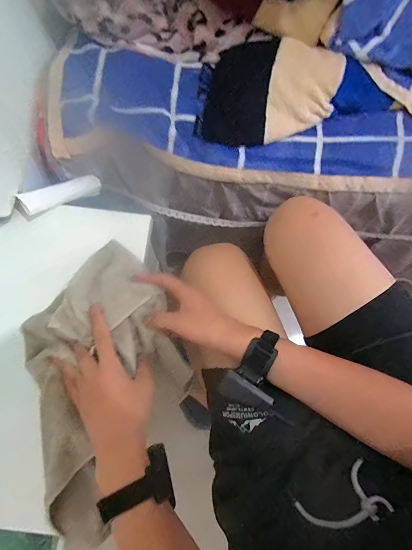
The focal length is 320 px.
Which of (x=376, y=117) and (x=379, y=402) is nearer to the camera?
(x=379, y=402)

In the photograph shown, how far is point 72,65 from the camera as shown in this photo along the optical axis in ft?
1.680

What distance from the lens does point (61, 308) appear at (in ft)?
1.393

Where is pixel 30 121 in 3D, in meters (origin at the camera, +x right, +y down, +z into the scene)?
(-0.286, -0.249, 0.516)

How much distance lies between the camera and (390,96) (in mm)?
531

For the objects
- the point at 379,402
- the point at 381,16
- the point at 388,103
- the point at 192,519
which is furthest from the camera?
the point at 192,519

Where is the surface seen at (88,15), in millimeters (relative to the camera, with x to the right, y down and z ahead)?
(-183, -403, 493)

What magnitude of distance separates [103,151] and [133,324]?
0.289 m

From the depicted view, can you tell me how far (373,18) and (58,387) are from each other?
27.81 inches

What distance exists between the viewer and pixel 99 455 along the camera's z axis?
0.357 m

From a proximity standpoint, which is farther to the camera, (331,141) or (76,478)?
(331,141)

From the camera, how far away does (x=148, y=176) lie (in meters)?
0.544

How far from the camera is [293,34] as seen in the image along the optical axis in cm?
50.8

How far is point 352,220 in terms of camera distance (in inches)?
24.60

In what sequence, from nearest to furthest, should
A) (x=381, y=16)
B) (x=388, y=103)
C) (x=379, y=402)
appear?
(x=379, y=402) < (x=381, y=16) < (x=388, y=103)

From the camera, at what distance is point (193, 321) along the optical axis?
40.0 cm

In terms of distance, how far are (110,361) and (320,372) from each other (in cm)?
26.3

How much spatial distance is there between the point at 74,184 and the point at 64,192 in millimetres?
25

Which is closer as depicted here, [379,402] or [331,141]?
[379,402]

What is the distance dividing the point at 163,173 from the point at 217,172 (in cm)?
9.2

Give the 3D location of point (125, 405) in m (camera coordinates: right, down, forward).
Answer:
(-0.097, 0.158, 0.382)

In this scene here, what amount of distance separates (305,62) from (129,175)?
0.336 m

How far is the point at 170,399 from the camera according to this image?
483 millimetres
